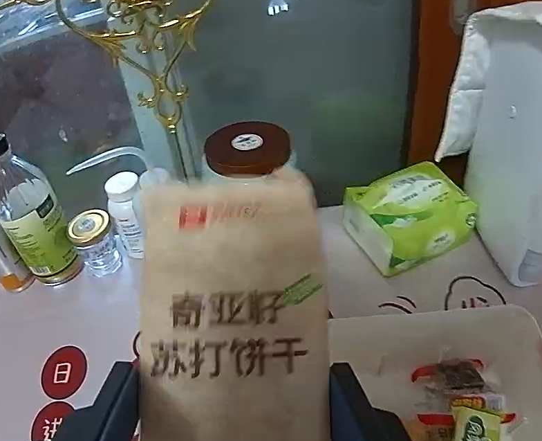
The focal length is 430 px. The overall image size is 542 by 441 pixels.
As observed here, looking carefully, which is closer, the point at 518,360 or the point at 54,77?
the point at 518,360

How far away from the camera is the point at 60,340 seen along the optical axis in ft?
1.39

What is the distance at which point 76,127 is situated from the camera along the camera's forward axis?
18.25 inches

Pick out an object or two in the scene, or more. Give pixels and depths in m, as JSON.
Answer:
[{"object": "white tray", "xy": [522, 353], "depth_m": 0.312}, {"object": "green candy", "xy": [474, 437], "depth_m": 0.263}, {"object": "tall brown soda cracker packet", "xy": [236, 351], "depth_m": 0.114}, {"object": "green tissue pack", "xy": [412, 216], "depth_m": 0.437}]

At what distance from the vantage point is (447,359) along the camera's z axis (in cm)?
35.7

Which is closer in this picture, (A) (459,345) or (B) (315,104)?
(A) (459,345)

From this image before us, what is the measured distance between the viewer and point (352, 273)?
0.47 meters

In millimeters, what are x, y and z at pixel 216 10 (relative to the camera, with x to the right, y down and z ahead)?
(-52, -223, 408)

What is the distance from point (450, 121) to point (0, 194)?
0.51m

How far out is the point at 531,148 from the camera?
13.42 inches

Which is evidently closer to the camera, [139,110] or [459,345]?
[459,345]

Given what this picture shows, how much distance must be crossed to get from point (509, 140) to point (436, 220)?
0.12 m

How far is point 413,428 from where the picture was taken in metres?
0.29

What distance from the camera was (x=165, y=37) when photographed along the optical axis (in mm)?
414

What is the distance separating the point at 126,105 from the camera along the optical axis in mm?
461

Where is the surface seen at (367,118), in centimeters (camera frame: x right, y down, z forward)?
(12.4, -13.1, 52.6)

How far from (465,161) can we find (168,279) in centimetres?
47.8

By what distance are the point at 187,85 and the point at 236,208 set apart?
36.7 centimetres
